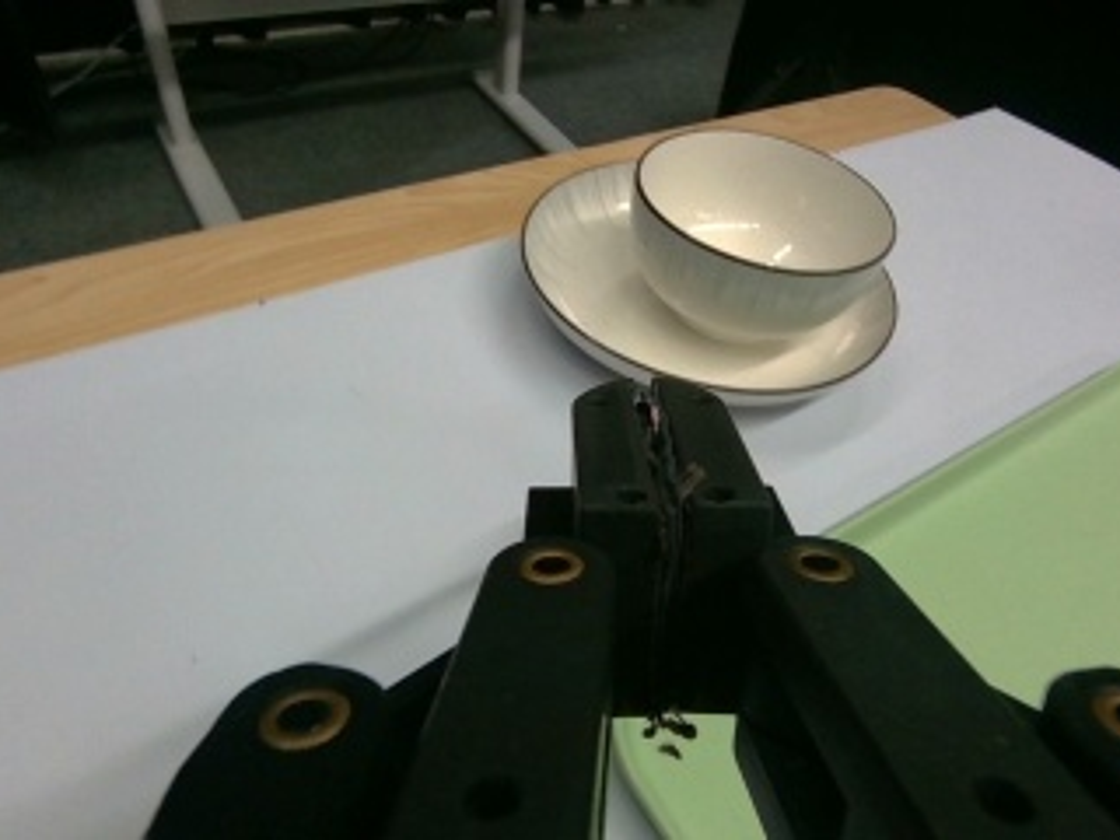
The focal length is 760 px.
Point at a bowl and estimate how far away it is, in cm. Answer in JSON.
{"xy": [764, 225], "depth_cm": 37.6}
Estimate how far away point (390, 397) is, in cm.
32.4
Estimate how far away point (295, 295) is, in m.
0.36
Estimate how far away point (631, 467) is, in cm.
8.9
